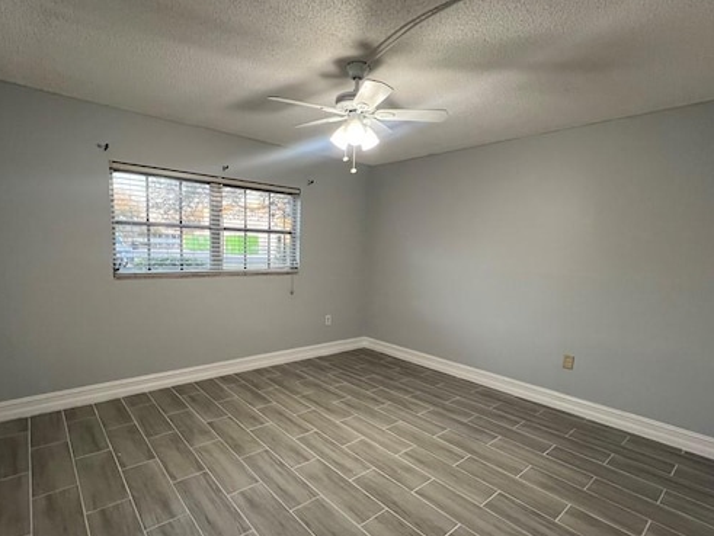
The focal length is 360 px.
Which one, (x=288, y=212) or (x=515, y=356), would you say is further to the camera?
(x=288, y=212)

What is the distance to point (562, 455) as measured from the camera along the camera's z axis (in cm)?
234

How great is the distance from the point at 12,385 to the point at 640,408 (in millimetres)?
4566

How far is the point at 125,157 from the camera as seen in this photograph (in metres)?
2.86

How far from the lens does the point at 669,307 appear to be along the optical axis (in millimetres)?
2638

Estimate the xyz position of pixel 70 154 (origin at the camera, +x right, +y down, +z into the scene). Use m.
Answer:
(-2.12, -0.83, 2.62)

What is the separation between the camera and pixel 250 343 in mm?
3679

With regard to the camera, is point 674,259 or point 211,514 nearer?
point 211,514

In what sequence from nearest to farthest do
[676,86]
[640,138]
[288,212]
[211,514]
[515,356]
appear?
[211,514]
[676,86]
[640,138]
[515,356]
[288,212]

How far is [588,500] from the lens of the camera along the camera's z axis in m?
1.91

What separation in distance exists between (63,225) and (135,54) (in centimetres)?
141

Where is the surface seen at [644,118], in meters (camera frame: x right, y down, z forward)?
(2.06, -1.06, 2.76)

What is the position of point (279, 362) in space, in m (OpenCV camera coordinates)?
(-0.86, 1.06, 3.90)

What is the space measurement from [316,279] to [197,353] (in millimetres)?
1537

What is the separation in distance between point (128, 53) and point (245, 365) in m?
2.72

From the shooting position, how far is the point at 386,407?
9.65ft

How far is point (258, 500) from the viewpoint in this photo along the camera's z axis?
1.75m

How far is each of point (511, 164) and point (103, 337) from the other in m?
3.81

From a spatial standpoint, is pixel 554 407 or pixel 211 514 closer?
pixel 211 514

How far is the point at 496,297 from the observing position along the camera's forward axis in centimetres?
354

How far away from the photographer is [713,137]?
2.52 meters

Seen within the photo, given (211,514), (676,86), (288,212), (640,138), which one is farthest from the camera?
(288,212)

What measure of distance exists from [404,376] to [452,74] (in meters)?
2.71
